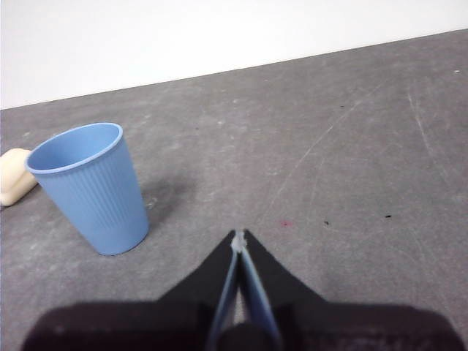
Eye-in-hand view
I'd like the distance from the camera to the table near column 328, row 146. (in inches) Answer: About 15.5 inches
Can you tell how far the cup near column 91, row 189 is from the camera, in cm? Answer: About 26.1 centimetres
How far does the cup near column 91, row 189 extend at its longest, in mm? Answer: About 120 millimetres
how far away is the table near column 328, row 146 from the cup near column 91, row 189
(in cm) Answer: About 26.4 centimetres
